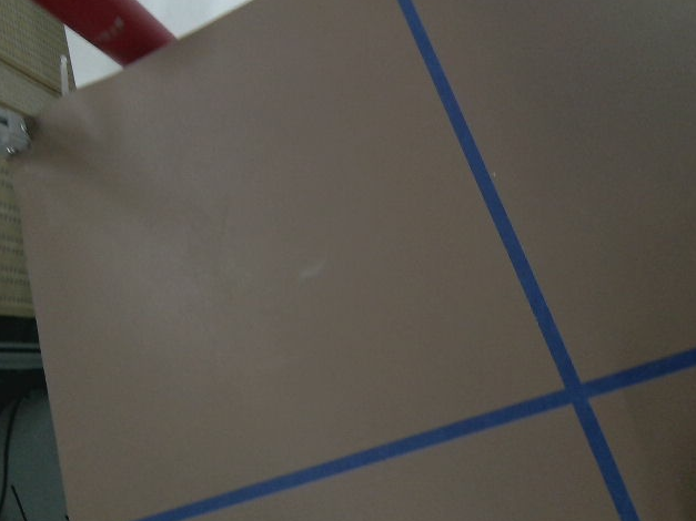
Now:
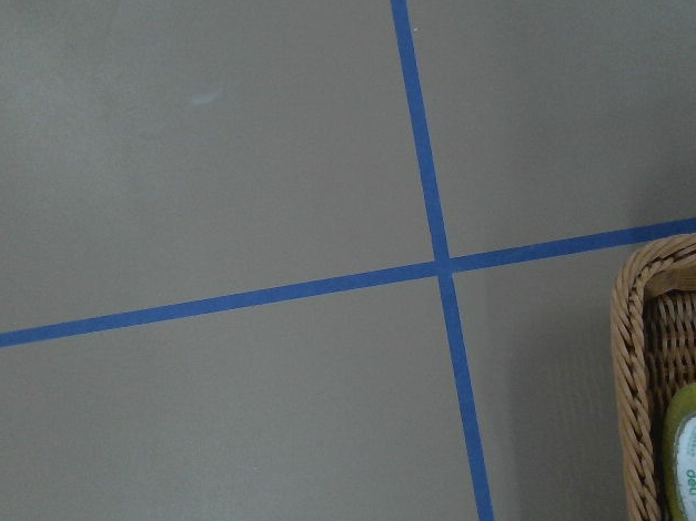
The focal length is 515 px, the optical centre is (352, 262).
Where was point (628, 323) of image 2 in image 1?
out of view
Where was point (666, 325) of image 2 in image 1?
out of view
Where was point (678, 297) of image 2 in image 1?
out of view
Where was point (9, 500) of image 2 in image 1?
out of view
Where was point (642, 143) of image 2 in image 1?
out of view
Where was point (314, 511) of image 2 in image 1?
out of view
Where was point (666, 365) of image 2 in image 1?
out of view
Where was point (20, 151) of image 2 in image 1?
[124, 277]
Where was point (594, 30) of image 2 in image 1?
[675, 72]
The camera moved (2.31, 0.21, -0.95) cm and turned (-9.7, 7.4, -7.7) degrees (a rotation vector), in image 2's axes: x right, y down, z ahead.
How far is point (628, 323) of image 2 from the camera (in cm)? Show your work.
Match in image 1: out of view, so can't triangulate
Depth by eye ≈ 28.3 cm
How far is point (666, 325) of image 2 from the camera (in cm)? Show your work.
Match in image 1: out of view, so can't triangulate
Depth by eye ≈ 33.3 cm
